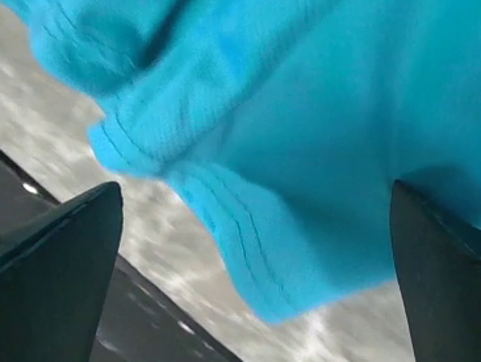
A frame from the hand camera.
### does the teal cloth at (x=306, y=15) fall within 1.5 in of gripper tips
nope

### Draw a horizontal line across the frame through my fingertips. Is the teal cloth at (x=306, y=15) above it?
yep

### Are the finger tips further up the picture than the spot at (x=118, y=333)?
yep

